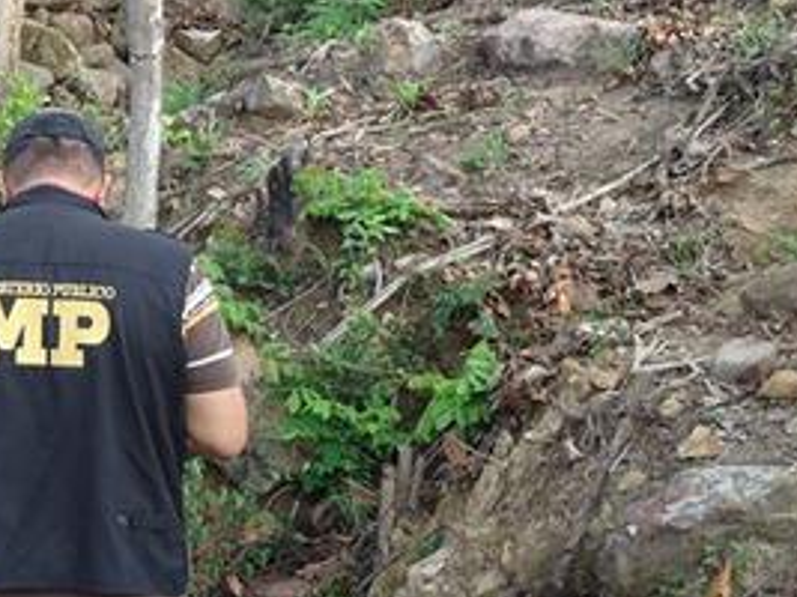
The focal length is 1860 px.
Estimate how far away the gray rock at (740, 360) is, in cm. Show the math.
Endpoints: (710, 360), (778, 360)
True size ~ 19.9 cm
Apparent size = 778 - 710 = 68 px
Distance from the camera = focal length * true size / apparent size = 1860 * 19.9 / 68 = 544.3 cm
